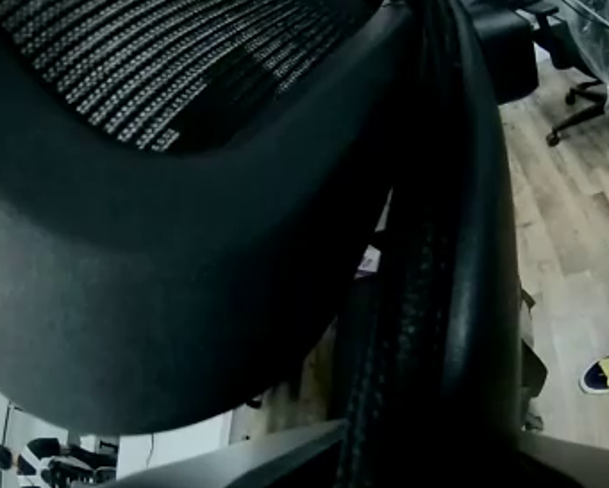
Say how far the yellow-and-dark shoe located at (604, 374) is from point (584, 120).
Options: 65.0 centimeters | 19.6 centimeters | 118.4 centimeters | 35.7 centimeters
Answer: 118.4 centimeters
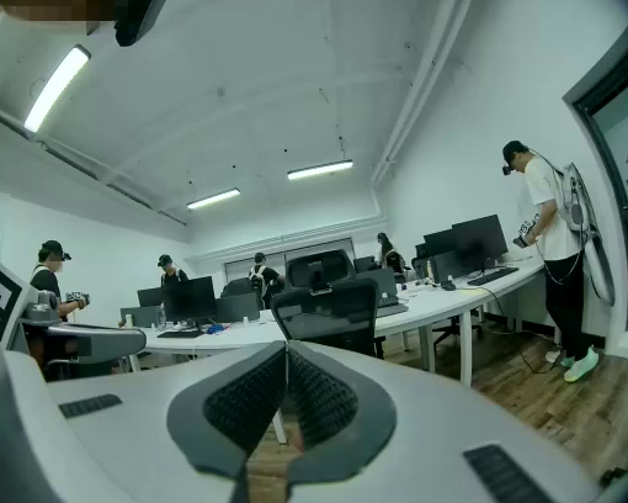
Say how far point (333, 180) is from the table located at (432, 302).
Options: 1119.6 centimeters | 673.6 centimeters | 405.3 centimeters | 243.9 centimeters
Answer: 405.3 centimeters
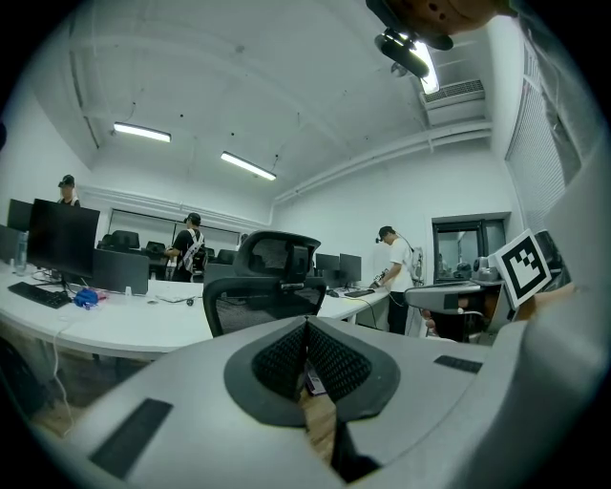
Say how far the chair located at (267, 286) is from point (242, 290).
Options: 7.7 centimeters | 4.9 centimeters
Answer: 7.7 centimeters
